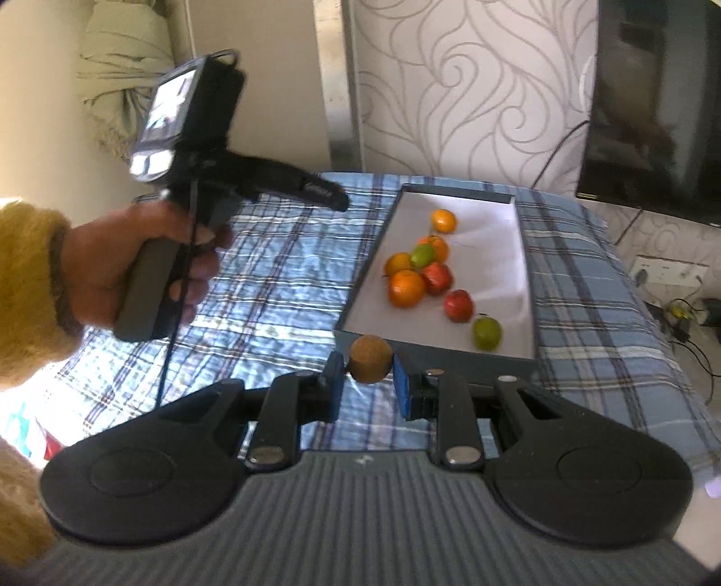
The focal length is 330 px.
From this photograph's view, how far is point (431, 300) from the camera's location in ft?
1.136

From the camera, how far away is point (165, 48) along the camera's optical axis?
0.483 m

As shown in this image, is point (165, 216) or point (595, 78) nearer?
point (165, 216)

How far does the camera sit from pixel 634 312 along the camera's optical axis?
311 millimetres

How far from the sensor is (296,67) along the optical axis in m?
0.540

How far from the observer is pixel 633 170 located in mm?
484

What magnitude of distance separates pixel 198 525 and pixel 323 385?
0.200 ft

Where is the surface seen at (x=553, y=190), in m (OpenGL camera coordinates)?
(0.417, 0.192, -0.645)

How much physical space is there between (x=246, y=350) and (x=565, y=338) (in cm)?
32.1

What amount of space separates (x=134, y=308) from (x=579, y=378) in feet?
1.141

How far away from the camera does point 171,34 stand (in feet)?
1.595

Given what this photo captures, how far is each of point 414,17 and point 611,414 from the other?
2.192 feet

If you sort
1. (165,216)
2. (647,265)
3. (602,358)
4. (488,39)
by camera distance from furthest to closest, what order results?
(647,265) → (488,39) → (602,358) → (165,216)

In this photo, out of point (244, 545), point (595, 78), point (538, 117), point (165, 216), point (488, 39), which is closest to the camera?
point (244, 545)

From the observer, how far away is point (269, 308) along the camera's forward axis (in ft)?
1.183

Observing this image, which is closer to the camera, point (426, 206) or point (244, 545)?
point (244, 545)

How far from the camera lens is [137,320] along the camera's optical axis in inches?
6.27

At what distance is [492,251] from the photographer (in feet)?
1.336

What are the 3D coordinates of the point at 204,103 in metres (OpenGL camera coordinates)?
(-0.085, 0.092, -0.145)

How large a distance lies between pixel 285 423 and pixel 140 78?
0.738 meters

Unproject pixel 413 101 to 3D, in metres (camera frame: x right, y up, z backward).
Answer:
(0.094, 0.348, -0.594)

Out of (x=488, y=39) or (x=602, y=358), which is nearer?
(x=602, y=358)

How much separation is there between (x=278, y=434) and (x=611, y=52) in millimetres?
676
